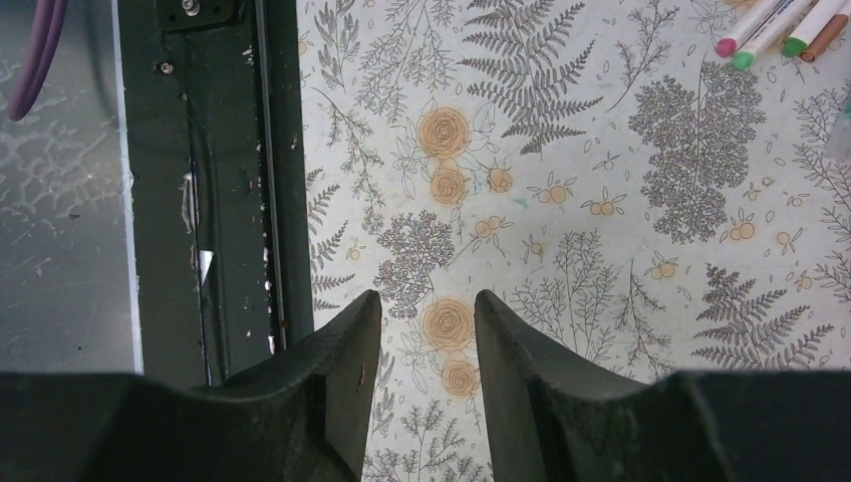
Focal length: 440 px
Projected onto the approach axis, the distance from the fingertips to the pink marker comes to 22 centimetres.
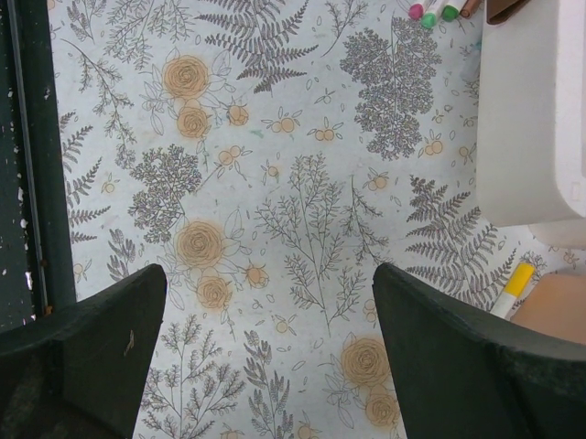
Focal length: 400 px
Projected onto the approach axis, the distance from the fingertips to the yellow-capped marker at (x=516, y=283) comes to 9 centimetres.
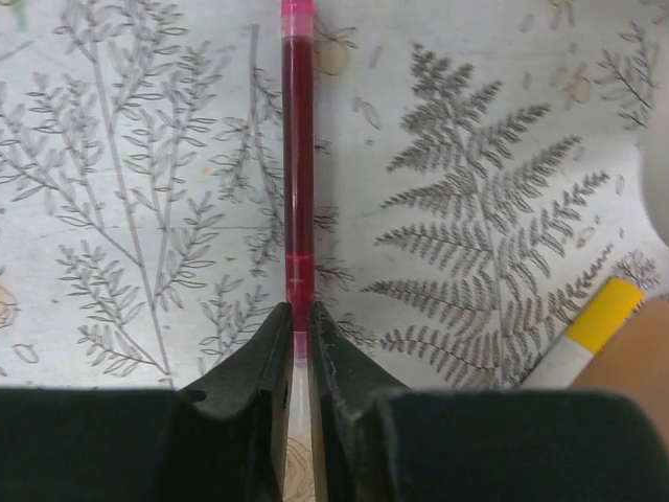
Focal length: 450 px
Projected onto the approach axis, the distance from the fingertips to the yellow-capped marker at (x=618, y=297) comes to 2 centimetres.
